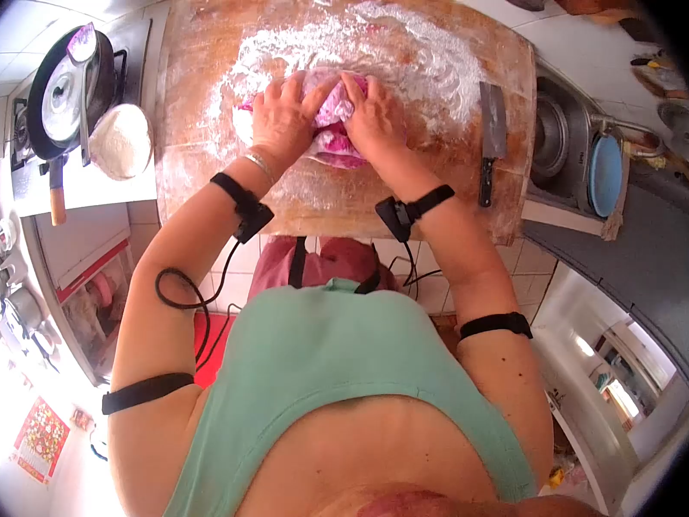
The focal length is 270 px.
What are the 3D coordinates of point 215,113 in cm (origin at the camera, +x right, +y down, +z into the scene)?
(-23.3, -27.0, 39.3)

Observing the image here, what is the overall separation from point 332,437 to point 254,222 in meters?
0.315

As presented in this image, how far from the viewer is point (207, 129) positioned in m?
0.402

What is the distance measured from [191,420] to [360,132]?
40.8cm

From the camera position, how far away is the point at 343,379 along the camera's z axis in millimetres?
199

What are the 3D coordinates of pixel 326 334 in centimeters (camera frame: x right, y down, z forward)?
(-1.6, 7.2, 24.3)

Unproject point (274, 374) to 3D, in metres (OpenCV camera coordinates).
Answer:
(-0.057, 0.097, 0.200)

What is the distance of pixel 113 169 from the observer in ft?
1.201

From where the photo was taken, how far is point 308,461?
0.144 metres

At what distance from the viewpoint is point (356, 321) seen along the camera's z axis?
10.52 inches

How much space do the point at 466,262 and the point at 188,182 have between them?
19.89 inches

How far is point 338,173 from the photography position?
0.480 metres

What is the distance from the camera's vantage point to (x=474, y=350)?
10.33 inches

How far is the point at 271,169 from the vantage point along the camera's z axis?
1.136ft

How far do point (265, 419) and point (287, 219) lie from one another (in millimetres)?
394

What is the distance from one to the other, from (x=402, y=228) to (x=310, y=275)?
0.186 m

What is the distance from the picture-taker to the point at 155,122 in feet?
1.220
